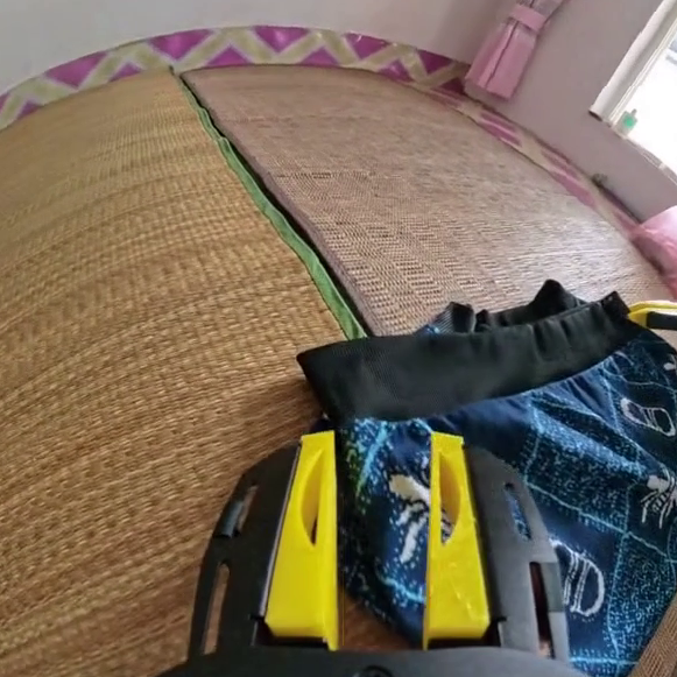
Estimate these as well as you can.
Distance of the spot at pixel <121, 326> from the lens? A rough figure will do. roughly 8 inches
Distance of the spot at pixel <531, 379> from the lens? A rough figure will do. roughly 9 inches
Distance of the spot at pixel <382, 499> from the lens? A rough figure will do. roughly 6 inches
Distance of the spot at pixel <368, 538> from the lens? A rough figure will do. roughly 5 inches
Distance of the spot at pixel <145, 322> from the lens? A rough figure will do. roughly 9 inches
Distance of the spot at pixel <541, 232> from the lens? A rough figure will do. roughly 19 inches
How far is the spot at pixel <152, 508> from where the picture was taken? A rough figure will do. roughly 6 inches
